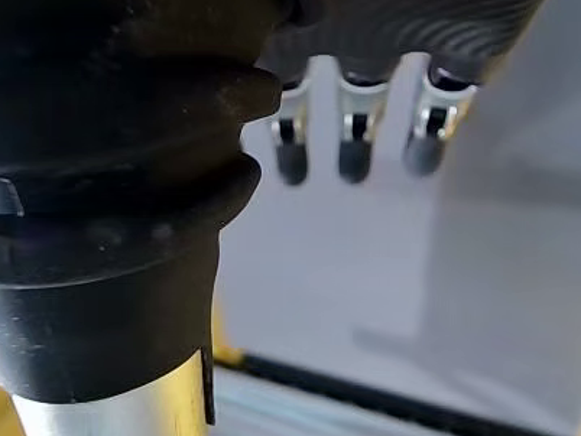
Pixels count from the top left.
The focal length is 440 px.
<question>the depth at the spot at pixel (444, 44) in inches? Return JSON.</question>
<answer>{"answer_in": 3.4}</answer>
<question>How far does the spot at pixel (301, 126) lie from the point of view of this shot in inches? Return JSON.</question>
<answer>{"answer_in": 6.2}</answer>
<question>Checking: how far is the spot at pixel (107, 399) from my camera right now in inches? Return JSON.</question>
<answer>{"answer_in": 2.4}</answer>
